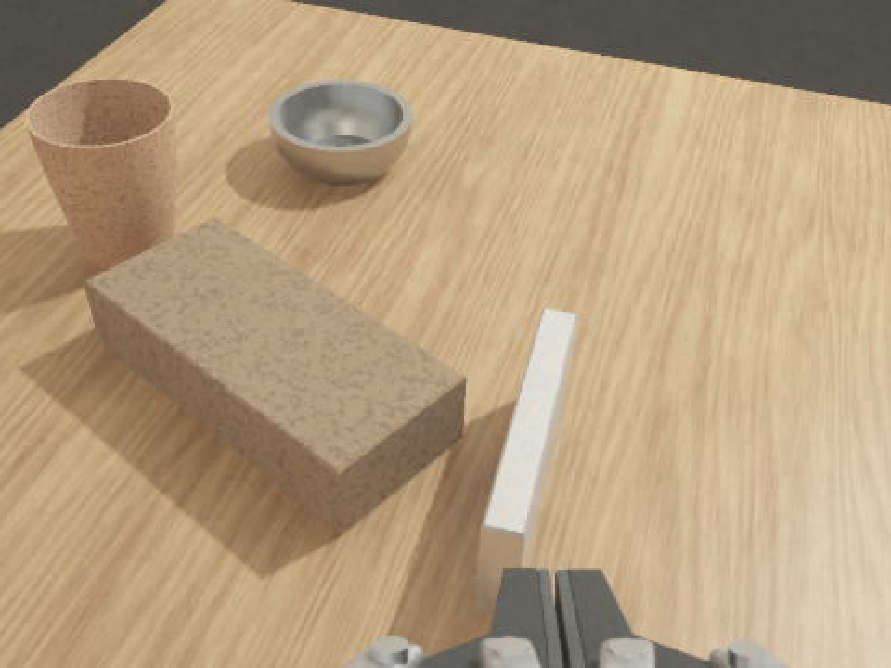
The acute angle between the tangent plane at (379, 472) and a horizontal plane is 90 degrees.
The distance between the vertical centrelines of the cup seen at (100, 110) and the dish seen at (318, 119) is 4.0 inches.
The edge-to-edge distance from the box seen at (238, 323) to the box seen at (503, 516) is 0.7 inches.
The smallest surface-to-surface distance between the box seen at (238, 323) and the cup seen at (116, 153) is 0.8 inches.
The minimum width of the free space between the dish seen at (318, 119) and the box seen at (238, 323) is 2.4 inches.
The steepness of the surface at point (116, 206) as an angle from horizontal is 82 degrees.
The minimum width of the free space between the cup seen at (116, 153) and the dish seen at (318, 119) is 1.9 inches.
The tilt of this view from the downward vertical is 49 degrees.
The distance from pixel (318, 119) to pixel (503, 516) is 10.1 inches.
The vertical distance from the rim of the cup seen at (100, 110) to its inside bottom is 2.2 inches.
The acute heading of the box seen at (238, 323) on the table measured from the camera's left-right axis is 42 degrees.
